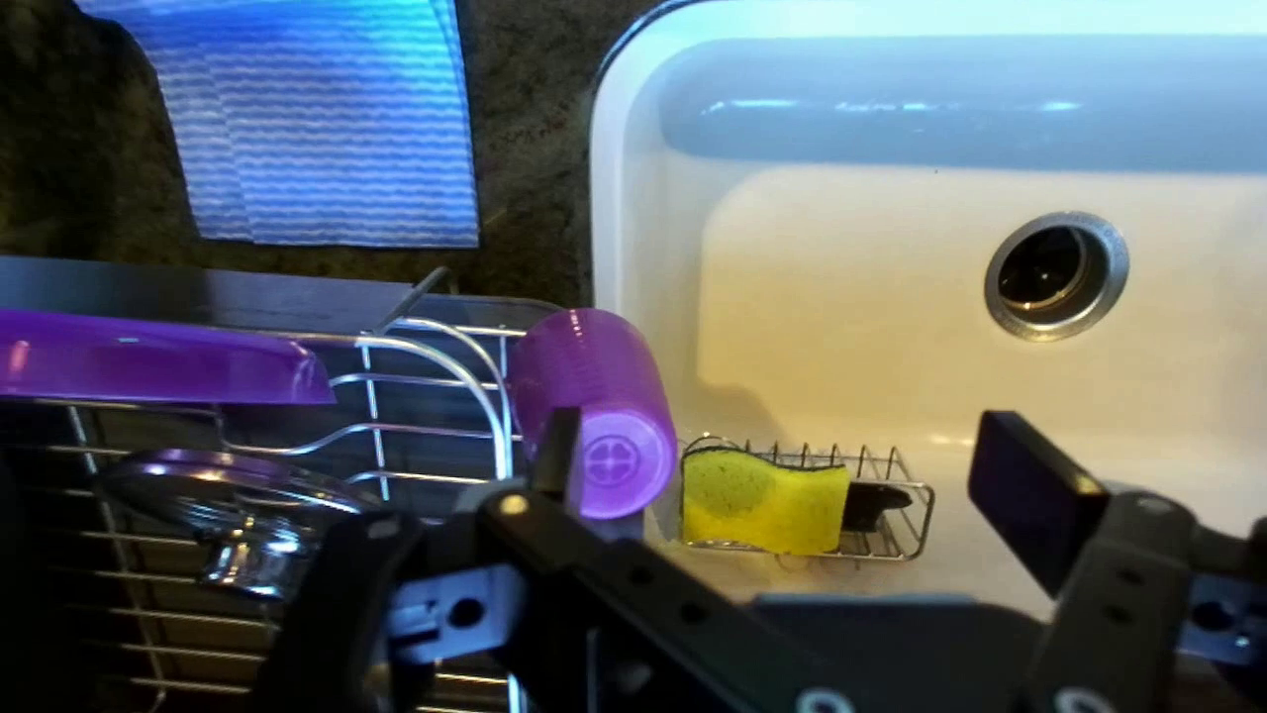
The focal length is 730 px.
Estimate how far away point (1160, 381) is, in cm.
64.8
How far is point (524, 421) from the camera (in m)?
0.31
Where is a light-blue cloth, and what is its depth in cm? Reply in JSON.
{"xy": [314, 85], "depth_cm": 36.4}
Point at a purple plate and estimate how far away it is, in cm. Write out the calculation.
Position in the image: (72, 357)
Endpoints: (165, 401), (168, 323)
Apparent span = √((168 − 165)² + (401 − 323)²) = 78 px
Actual span ≈ 2.6 cm
Depth = focal length × actual span / apparent span = 730 × 2.6 / 78 = 24.3 cm
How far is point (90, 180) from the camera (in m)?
0.41
